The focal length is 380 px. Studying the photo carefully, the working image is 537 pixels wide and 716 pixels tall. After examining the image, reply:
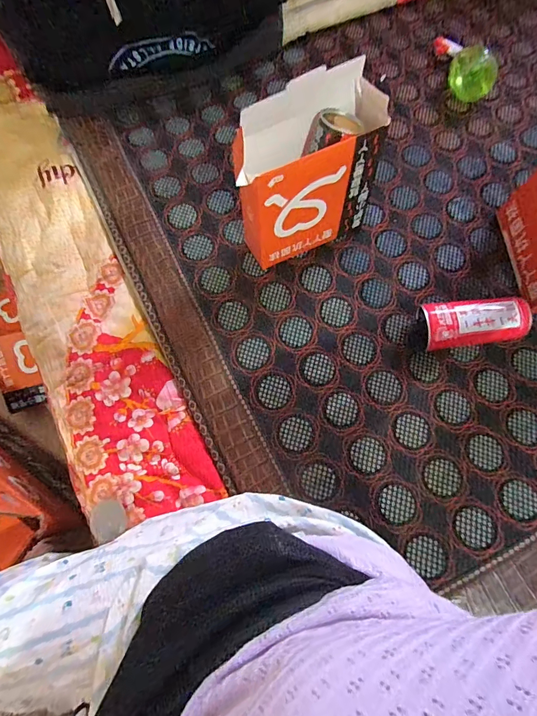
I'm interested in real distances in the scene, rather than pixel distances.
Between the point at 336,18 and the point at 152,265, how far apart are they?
0.704 m

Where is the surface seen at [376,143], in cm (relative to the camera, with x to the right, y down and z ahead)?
(14.7, -29.1, 51.4)

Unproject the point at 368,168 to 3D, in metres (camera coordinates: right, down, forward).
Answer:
(0.146, -0.276, 0.550)

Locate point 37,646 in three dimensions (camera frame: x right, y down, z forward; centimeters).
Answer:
(-24.4, 30.6, 40.0)

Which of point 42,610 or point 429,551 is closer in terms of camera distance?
point 42,610

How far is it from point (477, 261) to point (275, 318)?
14.64 inches

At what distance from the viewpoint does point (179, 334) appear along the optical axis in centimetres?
61.0

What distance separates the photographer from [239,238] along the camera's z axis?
66.5 centimetres

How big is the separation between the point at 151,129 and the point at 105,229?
0.230m

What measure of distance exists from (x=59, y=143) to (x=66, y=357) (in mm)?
465

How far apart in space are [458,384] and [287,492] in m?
0.313

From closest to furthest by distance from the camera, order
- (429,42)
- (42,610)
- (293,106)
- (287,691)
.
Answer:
(287,691), (42,610), (293,106), (429,42)

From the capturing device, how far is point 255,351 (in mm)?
598

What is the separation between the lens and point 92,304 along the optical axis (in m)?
0.644

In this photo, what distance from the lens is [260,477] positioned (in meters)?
0.549

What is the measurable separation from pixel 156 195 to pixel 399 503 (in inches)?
25.67

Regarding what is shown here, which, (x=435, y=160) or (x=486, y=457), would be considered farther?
(x=435, y=160)

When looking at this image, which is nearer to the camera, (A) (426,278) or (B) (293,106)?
(B) (293,106)

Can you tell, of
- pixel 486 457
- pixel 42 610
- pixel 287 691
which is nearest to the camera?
pixel 287 691

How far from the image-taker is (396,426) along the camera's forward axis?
56.6cm

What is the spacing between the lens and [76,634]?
401 millimetres

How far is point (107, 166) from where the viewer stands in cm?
71.9

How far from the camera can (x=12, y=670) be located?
398 millimetres
